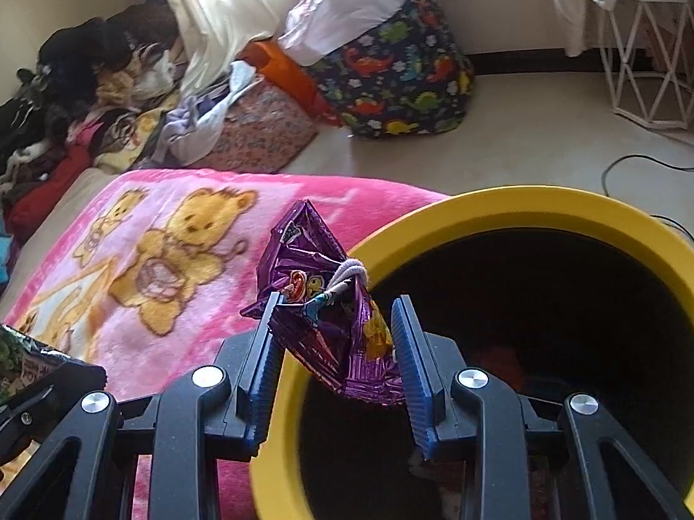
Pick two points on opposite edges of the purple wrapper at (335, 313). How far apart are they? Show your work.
True size ≈ 3.2 cm
Edge pixels: (289, 352), (367, 288)
Apparent size = sqrt((367 - 289)^2 + (352 - 288)^2) = 101 px
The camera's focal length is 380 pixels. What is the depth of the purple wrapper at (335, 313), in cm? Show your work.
Depth = focal length * true size / apparent size = 380 * 3.2 / 101 = 12.0 cm
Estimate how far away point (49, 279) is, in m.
0.654
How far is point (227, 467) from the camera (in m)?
0.219
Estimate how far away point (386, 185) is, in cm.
37.9
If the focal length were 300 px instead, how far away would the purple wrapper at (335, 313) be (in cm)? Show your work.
Depth = focal length * true size / apparent size = 300 * 3.2 / 101 = 9.5 cm
